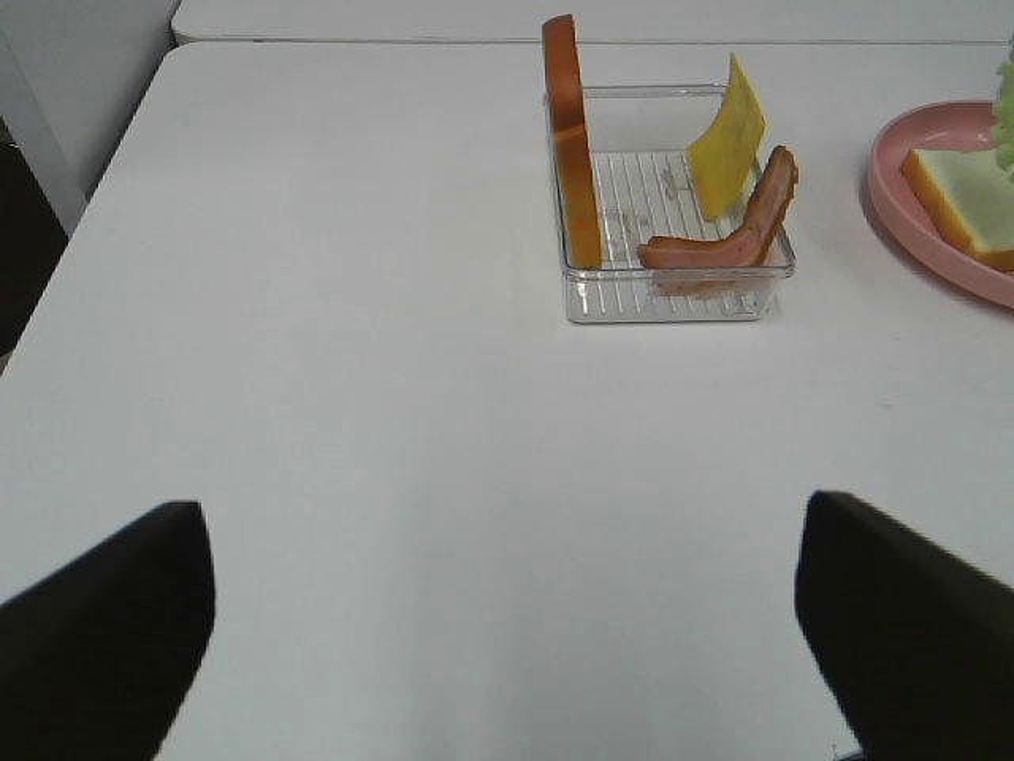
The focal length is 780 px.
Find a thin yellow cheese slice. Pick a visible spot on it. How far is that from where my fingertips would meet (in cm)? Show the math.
Where the fingertips would meet: at (503, 551), depth ≈ 12.1 cm
Thin yellow cheese slice: at (720, 157), depth ≈ 54.8 cm
Forward = object depth - fingertip depth = 54.8 - 12.1 = 42.7 cm
Right of the fingertips ≈ 15.1 cm
Down from the fingertips ≈ -16.3 cm
Distance = sqrt(forward^2 + right^2 + down^2) = sqrt(42.7^2 + 15.1^2 + (-16.3)^2) = 48.1 cm
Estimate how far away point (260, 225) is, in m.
0.537
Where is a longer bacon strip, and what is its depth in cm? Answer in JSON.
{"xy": [745, 249], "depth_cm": 49.2}
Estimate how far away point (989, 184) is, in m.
0.522
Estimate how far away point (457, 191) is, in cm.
56.4
